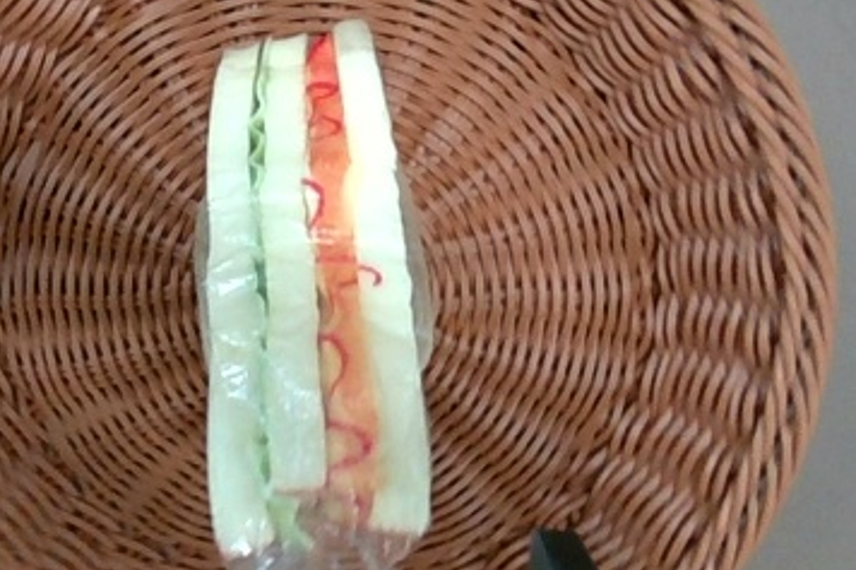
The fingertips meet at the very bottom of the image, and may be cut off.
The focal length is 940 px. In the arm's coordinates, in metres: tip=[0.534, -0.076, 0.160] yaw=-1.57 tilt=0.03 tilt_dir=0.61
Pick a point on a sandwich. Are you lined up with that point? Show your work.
Sandwich: at (313, 306)
Spot straight below the gripper: (276, 471)
Offset right in the image ~ 0.007 m
Offset up in the image ~ 0.030 m
Image right, in the arm's axes = (cos(yaw), sin(yaw)) = (cos(-1.57), sin(-1.57)) = (0.001, -1.000)
Image up, in the arm's axes = (-sin(yaw), cos(yaw)) = (1.000, 0.001)
Move = offset right * image right + offset up * image up = 0.007 * (0.001, -1.000) + 0.030 * (1.000, 0.001) = (0.030, -0.007) m
Goal = tip + move = (0.534, -0.076) + (0.030, -0.007) = (0.564, -0.083) m
Length of the move = sqrt(0.030**2 + (-0.007)**2) = 0.031 m
Lined up (within 0.02 m)? 0.031 >= 0.02, so no
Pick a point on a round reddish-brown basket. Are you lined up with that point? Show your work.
Round reddish-brown basket: at (37, 18)
Spot straight below the gripper: (276, 471)
Offset right in the image ~ -0.077 m
Offset up in the image ~ 0.103 m
Image right, in the arm's axes = (cos(yaw), sin(yaw)) = (cos(-1.57), sin(-1.57)) = (0.001, -1.000)
Image up, in the arm's axes = (-sin(yaw), cos(yaw)) = (1.000, 0.001)
Move = offset right * image right + offset up * image up = -0.077 * (0.001, -1.000) + 0.103 * (1.000, 0.001) = (0.103, 0.077) m
Goal = tip + move = (0.534, -0.076) + (0.103, 0.077) = (0.637, 0.001) m
Length of the move = sqrt(0.103**2 + 0.077**2) = 0.129 m
Lined up (within 0.02 m)? 0.129 >= 0.02, so no
